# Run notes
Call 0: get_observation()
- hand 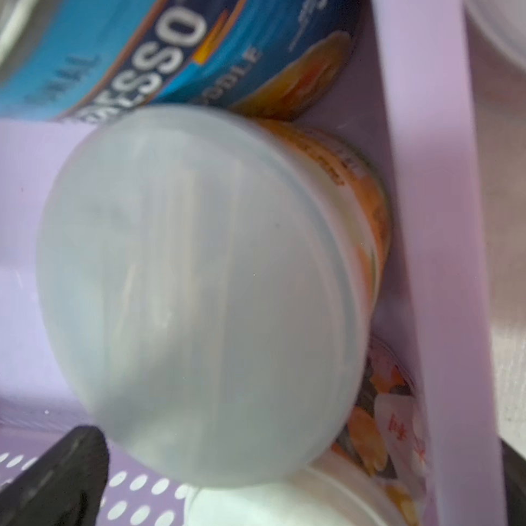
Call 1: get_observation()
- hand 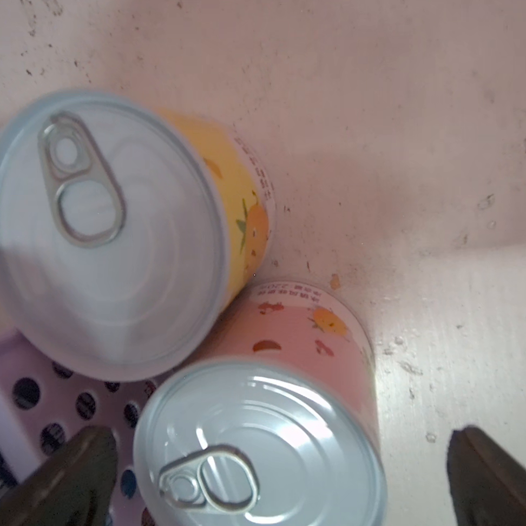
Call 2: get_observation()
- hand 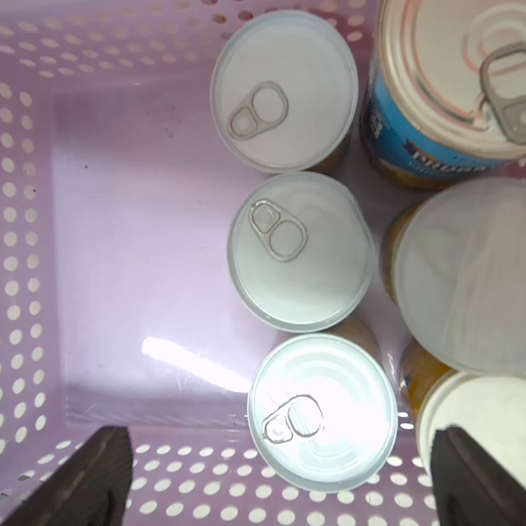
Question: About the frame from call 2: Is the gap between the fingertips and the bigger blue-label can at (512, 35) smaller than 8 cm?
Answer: no

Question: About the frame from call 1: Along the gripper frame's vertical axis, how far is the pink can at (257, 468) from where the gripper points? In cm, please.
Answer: down by 1.7

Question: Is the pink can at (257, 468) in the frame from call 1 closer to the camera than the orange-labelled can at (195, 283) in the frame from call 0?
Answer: no

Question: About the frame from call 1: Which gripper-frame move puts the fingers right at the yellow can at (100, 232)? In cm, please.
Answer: left by 5.3, then up by 4.4, then forward by 2.9

